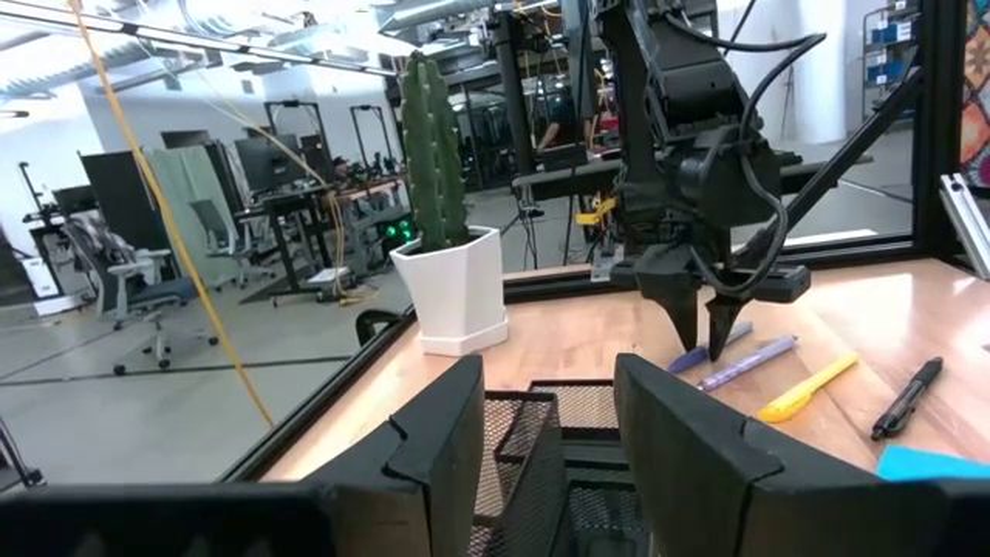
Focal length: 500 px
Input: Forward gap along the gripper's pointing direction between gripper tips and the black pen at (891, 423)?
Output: 20.6 centimetres.
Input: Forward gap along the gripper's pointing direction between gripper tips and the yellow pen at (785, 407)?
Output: 24.7 centimetres.
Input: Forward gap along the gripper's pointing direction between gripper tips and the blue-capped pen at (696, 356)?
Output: 36.0 centimetres.
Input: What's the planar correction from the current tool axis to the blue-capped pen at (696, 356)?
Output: Right by 19.1 centimetres and down by 18.9 centimetres.
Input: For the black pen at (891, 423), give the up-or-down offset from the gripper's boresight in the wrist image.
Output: Down by 16.1 centimetres.
